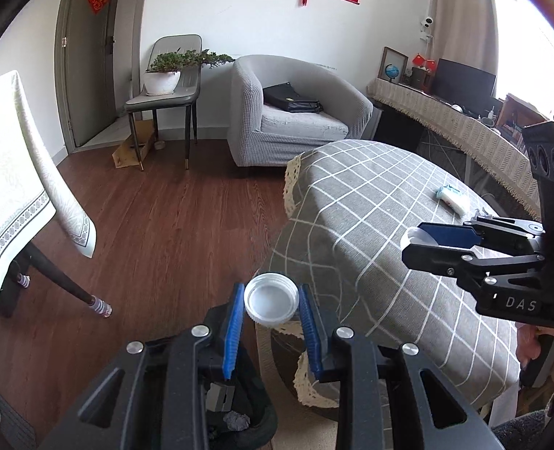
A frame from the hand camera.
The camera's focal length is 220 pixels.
(1) Find the depth of the plant at (168, 83).
Solution: 0.947 m
(2) Along the optical axis, what's the offset from the small white screw cap at (271, 299) to the dark bin at (239, 419)?
Solution: 0.248 m
(3) Say which is more distant from the camera: the surface at (216, 149) or the armchair at (295, 116).
Solution: The surface at (216, 149)
(4) Is the surface at (422, 339) less than 0.06 m out from the lens? True or false?
Solution: False
(5) what depth is the surface at (131, 238) at
Solution: 0.768 m
(6) The surface at (187, 204) or the surface at (332, 112): which one is farther away from the camera?
Solution: The surface at (332, 112)
(7) what depth is the surface at (428, 176) at
Solution: 0.346 m
